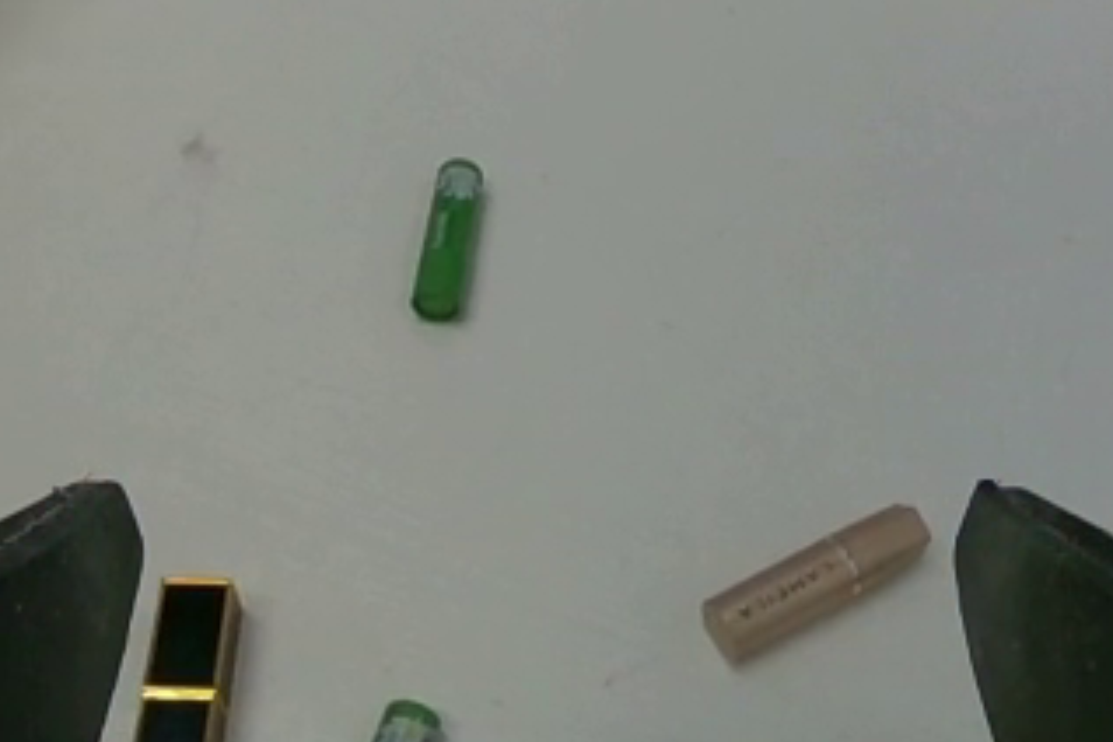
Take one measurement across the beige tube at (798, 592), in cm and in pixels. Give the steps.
True size ≈ 8.3 cm
Edge pixels: (710, 639), (927, 524)
Size in pixels = √((927 - 710)² + (639 - 524)²) = 246 px
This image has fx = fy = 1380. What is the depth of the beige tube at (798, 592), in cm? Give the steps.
Depth = focal length × true size / size in pixels = 1380 × 8.3 / 246 = 46.6 cm
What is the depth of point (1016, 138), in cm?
57.8
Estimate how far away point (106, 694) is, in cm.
14.3
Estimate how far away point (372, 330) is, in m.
0.509
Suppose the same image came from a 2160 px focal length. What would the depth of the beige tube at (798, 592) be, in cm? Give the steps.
Depth = focal length × true size / size in pixels = 2160 × 8.3 / 246 = 72.9 cm
